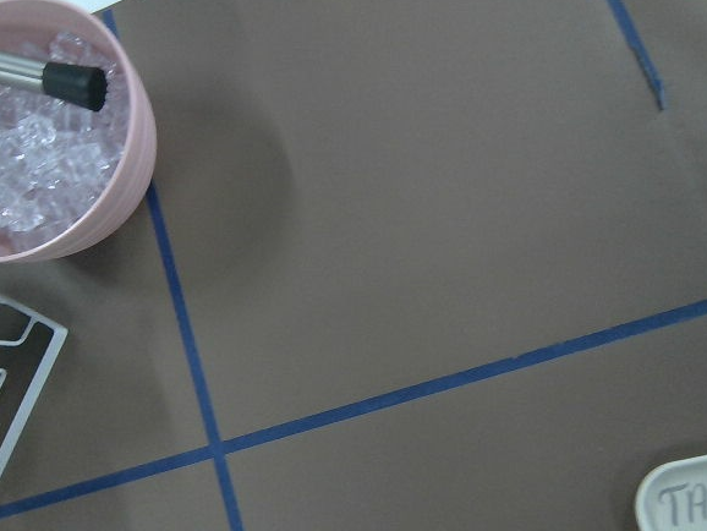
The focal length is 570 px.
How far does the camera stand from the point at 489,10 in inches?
18.11

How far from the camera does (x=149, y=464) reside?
435 mm

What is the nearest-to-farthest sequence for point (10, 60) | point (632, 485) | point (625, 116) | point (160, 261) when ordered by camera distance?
point (10, 60) → point (632, 485) → point (625, 116) → point (160, 261)

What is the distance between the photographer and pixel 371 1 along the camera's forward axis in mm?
477

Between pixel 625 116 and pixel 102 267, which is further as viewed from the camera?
pixel 102 267

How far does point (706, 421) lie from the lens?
384 millimetres

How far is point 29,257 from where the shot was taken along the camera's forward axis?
0.391 m

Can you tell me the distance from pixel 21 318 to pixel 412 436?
0.327m

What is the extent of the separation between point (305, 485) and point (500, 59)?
35.9 centimetres

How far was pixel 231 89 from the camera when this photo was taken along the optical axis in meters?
0.481

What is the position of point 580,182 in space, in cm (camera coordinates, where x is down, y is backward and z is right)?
(-6.1, -42.5, 16.9)

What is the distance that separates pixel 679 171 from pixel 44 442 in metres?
0.529

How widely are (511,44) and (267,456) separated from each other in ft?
1.215

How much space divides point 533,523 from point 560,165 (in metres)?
0.258

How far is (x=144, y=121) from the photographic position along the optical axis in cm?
40.0

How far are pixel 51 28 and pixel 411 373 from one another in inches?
14.66

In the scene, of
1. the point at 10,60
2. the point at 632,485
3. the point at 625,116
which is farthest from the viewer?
the point at 625,116

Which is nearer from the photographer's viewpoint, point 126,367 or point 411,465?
point 411,465

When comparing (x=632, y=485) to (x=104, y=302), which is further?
(x=104, y=302)

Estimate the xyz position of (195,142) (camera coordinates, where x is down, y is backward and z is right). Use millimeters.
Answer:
(-102, -477, -132)

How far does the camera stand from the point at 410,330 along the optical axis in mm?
424

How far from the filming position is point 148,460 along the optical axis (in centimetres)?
43.5

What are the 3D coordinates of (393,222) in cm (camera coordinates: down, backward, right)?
(-3.3, -44.1, 3.1)
